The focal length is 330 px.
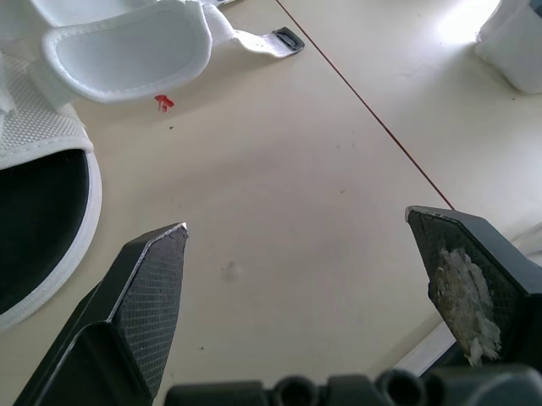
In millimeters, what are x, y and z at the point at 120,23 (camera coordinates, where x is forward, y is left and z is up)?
(151, 71, 86)

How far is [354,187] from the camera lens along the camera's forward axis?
0.222 m

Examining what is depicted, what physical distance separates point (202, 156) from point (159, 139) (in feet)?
0.089

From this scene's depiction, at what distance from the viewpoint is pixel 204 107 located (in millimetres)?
214

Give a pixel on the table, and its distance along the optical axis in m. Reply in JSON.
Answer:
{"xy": [338, 152], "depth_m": 0.230}

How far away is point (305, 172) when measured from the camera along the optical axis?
0.215 metres

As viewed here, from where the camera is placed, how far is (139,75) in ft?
0.505

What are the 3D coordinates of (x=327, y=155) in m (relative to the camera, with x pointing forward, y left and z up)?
(0.227, -0.037, 0.035)

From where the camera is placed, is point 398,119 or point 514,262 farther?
point 398,119

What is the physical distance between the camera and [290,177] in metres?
0.210

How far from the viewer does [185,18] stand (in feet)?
0.505

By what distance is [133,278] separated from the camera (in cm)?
6.7

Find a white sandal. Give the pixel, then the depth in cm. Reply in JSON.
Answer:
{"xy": [39, 211], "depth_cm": 15.6}

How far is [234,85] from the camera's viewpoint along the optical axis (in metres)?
0.228

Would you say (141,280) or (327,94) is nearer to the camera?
(141,280)

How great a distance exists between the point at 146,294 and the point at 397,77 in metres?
0.272

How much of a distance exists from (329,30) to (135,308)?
11.28 inches

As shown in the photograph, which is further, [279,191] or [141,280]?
[279,191]

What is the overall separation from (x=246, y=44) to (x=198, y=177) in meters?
0.103
